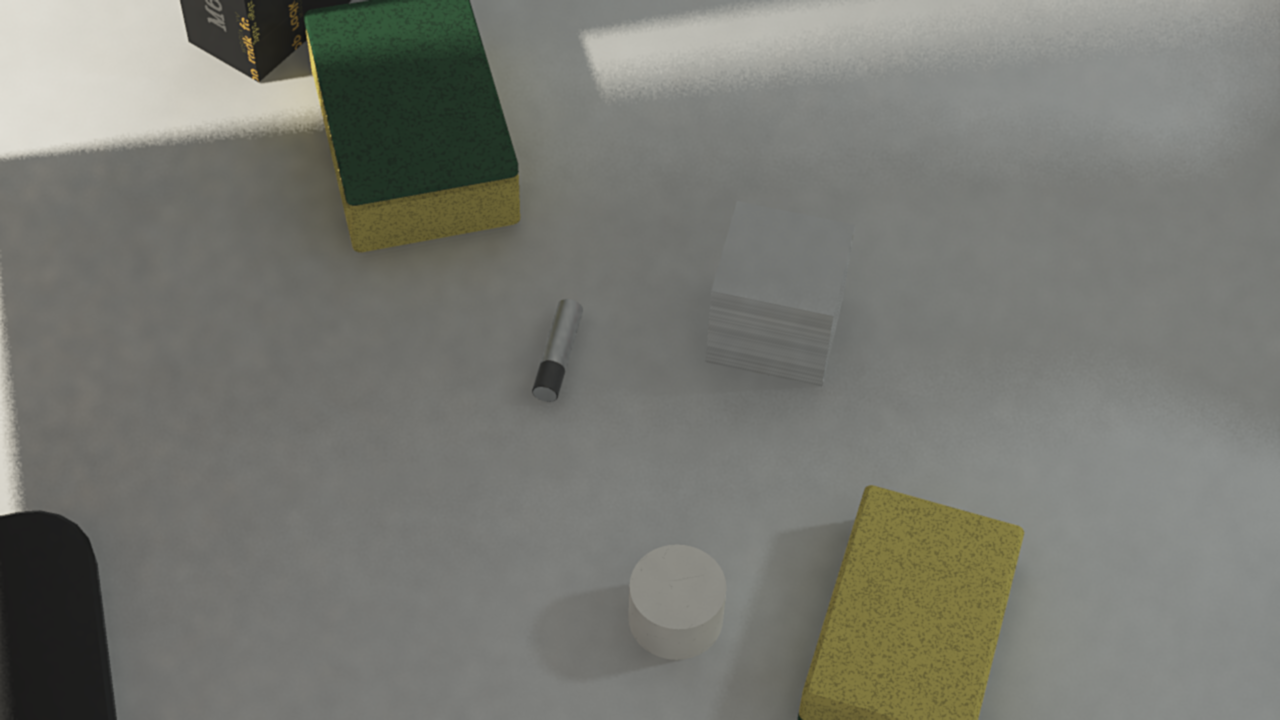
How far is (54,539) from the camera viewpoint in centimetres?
77.3

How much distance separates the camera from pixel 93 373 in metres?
0.829

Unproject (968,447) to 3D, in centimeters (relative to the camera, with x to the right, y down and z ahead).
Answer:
(12.7, 3.4, 81.9)

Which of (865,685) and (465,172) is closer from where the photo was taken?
(865,685)

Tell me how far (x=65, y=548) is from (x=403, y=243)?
0.188 metres

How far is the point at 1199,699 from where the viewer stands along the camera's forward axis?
75.7 cm

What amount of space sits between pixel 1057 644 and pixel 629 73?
0.321m

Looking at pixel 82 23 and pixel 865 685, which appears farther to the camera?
pixel 82 23

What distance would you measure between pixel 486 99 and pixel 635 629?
239mm

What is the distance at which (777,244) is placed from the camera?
32.12 inches

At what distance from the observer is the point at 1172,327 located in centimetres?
85.5

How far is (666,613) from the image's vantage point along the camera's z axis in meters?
0.747

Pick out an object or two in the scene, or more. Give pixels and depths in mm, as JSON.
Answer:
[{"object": "sponge", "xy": [412, 121], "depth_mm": 862}]

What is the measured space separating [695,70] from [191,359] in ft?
0.845

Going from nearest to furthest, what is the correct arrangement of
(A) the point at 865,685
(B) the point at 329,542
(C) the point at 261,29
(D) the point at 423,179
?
(A) the point at 865,685 < (B) the point at 329,542 < (D) the point at 423,179 < (C) the point at 261,29

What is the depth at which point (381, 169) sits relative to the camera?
0.846m

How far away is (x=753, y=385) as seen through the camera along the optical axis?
833mm

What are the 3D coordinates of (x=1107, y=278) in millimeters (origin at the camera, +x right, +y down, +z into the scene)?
(192, -33, 869)
